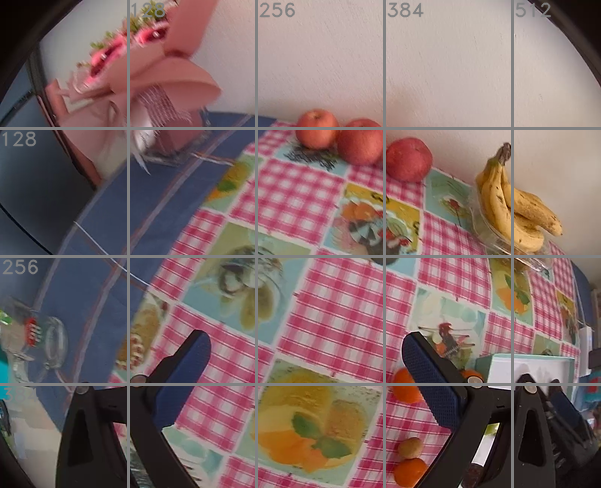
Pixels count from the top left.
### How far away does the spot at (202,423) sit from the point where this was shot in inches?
6.8

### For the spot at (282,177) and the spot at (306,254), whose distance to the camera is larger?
spot at (282,177)

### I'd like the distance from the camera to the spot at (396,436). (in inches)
6.8

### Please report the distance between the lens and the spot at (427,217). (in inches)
11.5

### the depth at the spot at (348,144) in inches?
11.8

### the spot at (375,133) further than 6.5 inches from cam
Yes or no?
yes

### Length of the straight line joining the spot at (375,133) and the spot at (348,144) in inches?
1.8

